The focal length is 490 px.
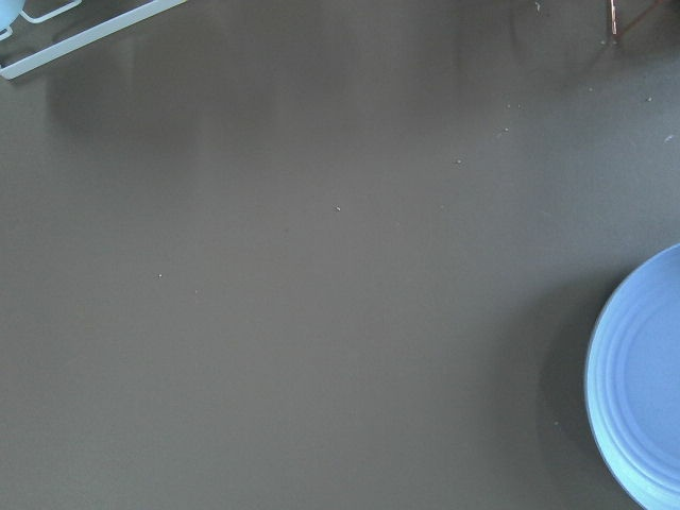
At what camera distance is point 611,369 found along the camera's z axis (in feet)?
1.236

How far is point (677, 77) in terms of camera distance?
398mm

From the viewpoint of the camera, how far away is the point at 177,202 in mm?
385

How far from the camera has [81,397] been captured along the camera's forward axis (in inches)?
14.76

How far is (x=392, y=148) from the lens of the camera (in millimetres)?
390

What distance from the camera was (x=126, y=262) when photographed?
38.1 centimetres

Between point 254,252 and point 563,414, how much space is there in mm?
271

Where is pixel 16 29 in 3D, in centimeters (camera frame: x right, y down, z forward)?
(-25.5, -18.0, 38.6)

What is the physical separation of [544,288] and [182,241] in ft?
0.934

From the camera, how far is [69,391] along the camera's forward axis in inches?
14.77

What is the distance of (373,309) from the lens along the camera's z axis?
1.257 feet

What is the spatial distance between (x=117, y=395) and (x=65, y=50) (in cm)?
27.2

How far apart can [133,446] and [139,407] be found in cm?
3.0

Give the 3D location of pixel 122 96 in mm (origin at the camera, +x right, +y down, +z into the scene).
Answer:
(-171, -127, 388)

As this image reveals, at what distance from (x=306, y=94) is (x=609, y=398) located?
33.1 centimetres

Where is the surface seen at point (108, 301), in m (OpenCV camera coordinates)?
(-0.178, 0.033, 0.379)

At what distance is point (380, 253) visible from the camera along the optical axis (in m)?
0.386

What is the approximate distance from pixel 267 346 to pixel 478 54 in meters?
0.286
